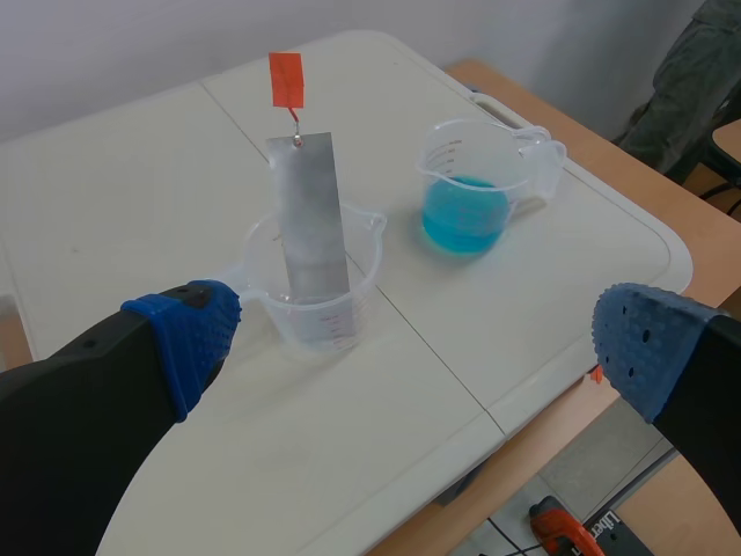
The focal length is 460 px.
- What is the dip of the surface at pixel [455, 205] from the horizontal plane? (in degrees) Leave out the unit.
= 85
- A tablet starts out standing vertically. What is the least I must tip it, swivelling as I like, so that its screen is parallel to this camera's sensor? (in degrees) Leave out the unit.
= 53
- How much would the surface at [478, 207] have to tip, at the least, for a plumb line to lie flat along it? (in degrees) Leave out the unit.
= 3
